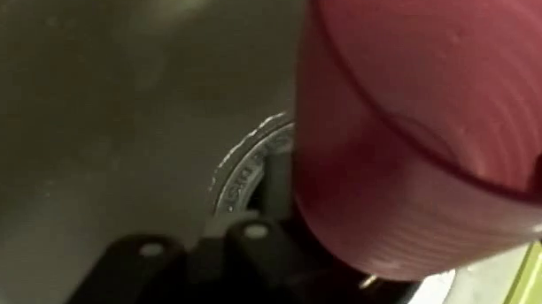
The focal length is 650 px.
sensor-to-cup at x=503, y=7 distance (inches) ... 5.6
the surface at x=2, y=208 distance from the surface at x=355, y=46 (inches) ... 6.7
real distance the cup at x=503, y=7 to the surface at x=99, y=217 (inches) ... 7.3
